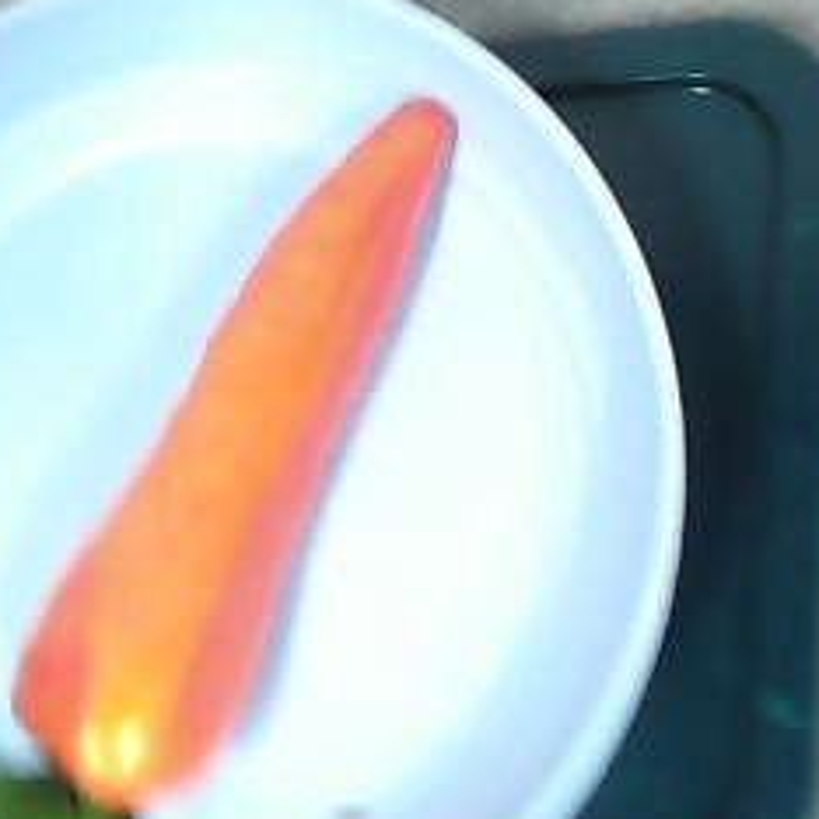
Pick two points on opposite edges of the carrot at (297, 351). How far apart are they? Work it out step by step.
Real size ≈ 13.6 cm
Edges: (78, 790), (424, 98)
Size in pixels = sqrt((424 - 78)^2 + (790 - 98)^2) = 774 px
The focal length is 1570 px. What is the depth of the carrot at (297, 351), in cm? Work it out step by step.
Depth = focal length * real size / size in pixels = 1570 * 13.6 / 774 = 27.6 cm
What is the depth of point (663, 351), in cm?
26.1
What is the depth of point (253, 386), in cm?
27.9
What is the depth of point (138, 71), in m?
0.304
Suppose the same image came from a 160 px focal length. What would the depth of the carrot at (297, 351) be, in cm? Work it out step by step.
Depth = focal length * real size / size in pixels = 160 * 13.6 / 774 = 2.8 cm
